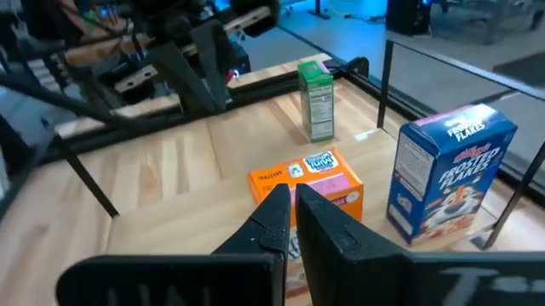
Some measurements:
Judging from the image, the blue cereal box @ (453, 144) is about 13.3 centimeters long.
Between the blue cereal box @ (453, 144) and the green box @ (315, 76), the nearer to the camera turns out to be the blue cereal box.
